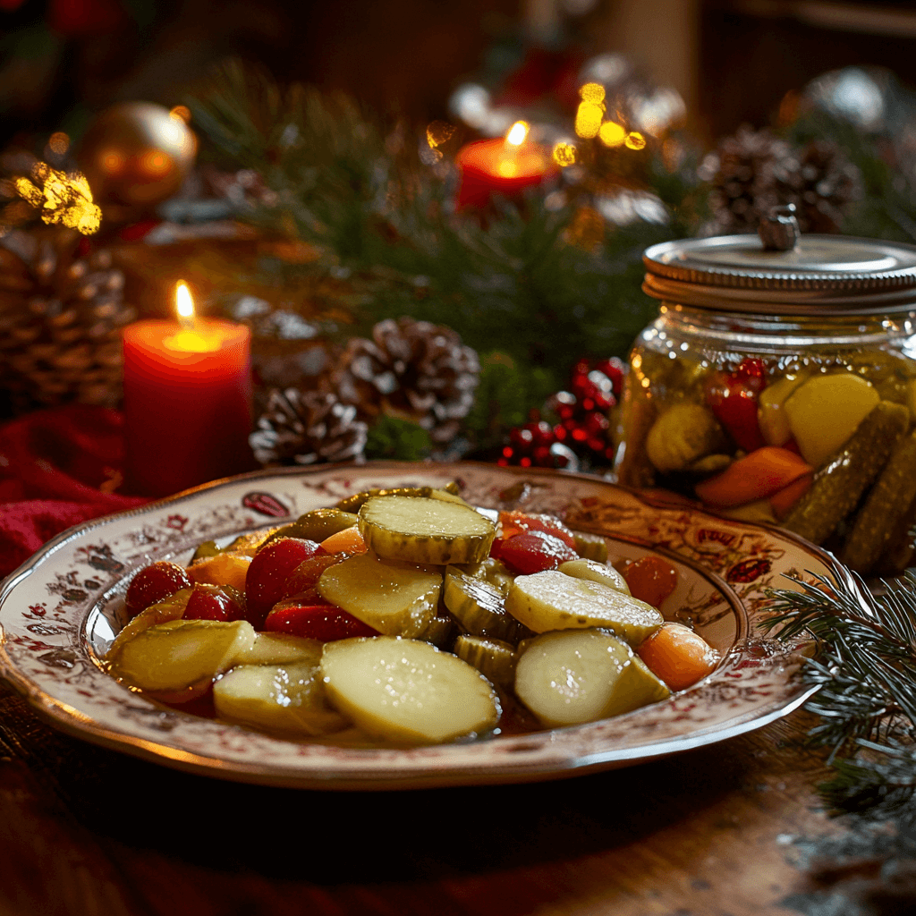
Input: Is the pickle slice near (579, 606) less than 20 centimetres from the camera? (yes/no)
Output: no
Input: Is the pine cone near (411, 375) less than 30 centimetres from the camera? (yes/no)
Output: no
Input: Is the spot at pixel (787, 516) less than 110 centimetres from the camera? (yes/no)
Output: yes
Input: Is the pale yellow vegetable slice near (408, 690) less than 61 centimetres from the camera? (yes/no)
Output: yes
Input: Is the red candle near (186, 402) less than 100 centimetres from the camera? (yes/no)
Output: yes
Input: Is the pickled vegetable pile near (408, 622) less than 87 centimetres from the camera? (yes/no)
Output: yes
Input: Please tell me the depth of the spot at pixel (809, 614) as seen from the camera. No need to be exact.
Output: 41 centimetres
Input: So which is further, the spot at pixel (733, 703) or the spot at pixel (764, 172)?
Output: the spot at pixel (764, 172)
